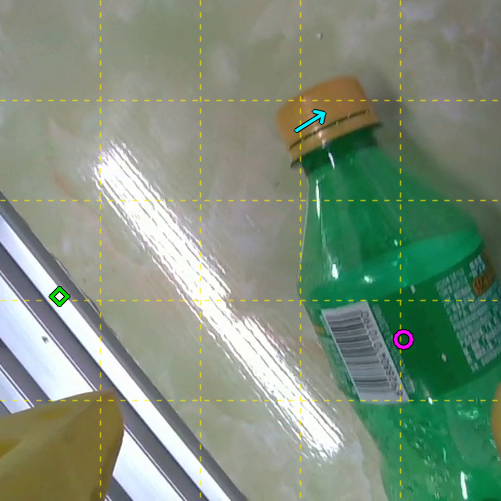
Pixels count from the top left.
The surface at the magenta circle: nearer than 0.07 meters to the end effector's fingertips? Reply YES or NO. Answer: YES
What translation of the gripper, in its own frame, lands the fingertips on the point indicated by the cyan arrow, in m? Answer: 0.01 meters to the right / 0.05 meters up / 0.06 meters forward
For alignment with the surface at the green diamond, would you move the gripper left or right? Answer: left
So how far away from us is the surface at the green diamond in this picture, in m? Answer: approx. 0.18 meters
